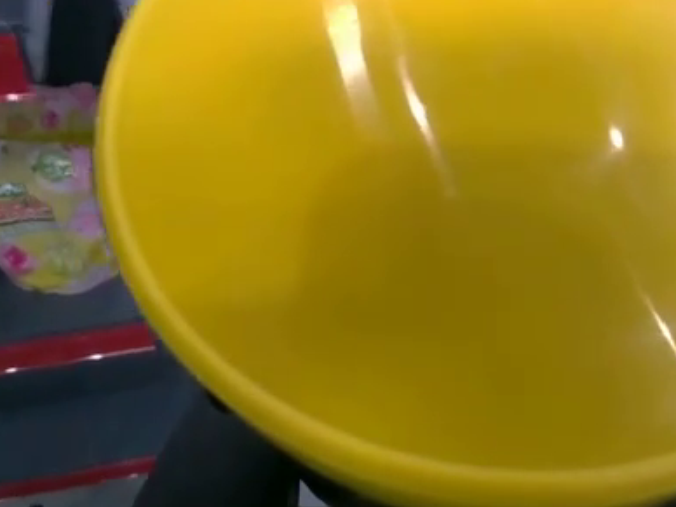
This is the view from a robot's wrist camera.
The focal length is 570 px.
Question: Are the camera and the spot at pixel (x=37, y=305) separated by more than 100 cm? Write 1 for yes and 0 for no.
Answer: 0

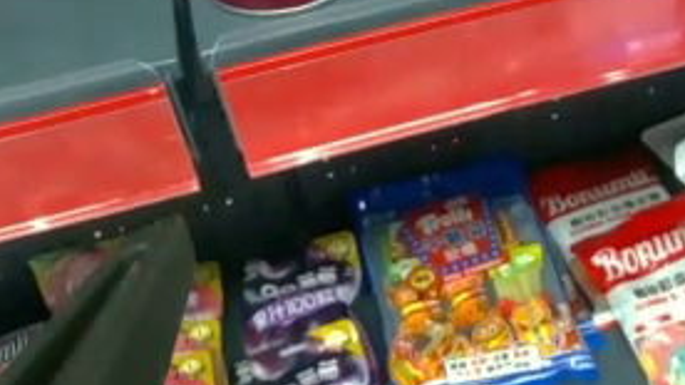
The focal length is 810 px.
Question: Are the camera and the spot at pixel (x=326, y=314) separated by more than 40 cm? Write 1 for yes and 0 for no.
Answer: 1

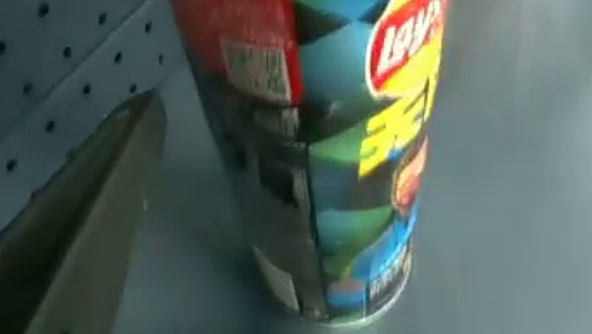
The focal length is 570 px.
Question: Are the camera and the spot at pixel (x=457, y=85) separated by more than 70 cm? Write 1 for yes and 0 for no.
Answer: 0

